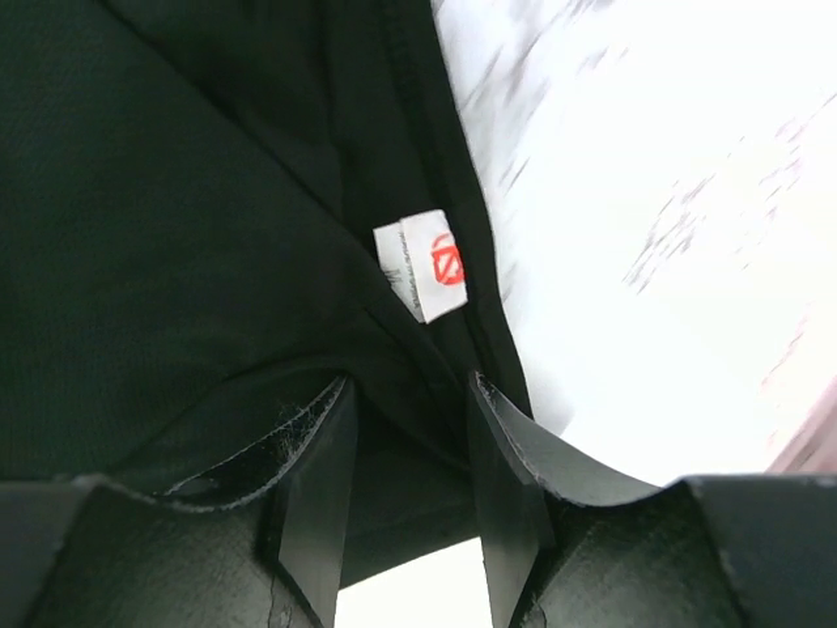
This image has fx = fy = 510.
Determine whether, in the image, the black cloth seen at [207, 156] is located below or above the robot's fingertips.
above
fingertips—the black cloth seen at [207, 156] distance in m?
about 0.080 m
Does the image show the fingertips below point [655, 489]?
no
